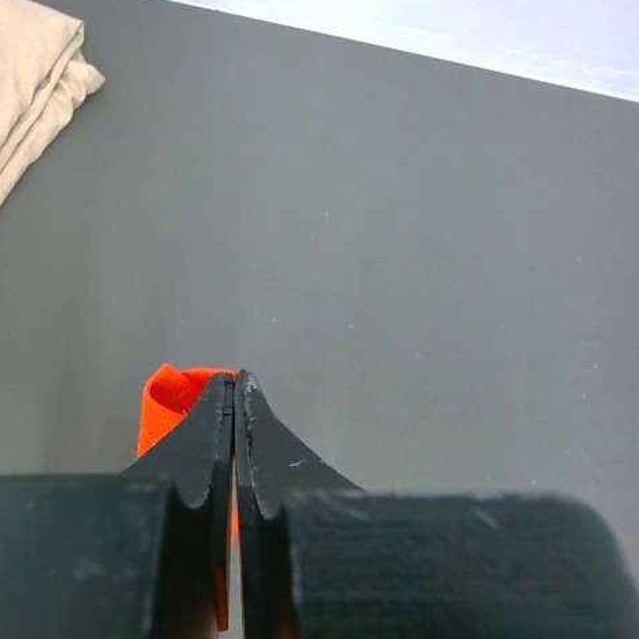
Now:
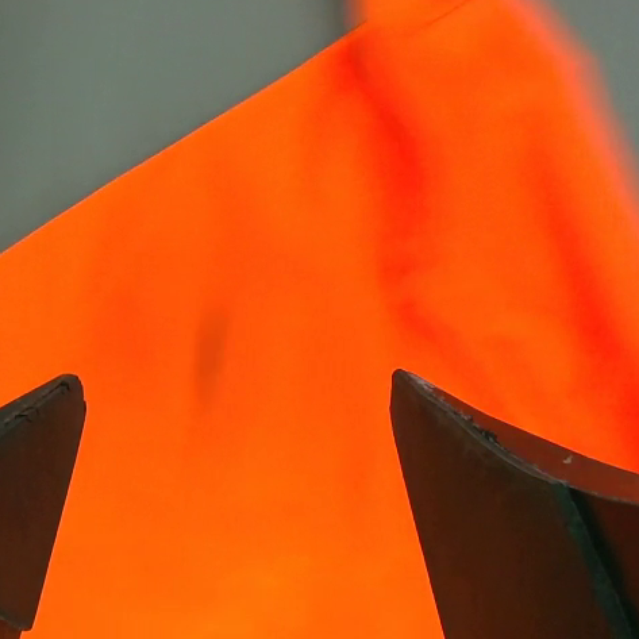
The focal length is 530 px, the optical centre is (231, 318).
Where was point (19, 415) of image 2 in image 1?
on the gripper
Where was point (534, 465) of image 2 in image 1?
on the gripper
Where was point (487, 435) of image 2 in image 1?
on the gripper
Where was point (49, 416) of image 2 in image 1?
on the gripper
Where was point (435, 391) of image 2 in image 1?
on the gripper
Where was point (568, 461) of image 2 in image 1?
on the gripper
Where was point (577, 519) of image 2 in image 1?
on the gripper
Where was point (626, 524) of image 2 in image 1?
on the gripper
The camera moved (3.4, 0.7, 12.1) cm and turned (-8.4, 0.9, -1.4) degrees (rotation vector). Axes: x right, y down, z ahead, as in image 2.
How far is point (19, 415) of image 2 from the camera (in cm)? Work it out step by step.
Same point in image 1: it moves with the camera, so can't triangulate
Estimated depth ~ 11.0 cm
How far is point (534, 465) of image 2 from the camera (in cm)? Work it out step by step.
Same point in image 1: it moves with the camera, so can't triangulate
Estimated depth ~ 8.2 cm
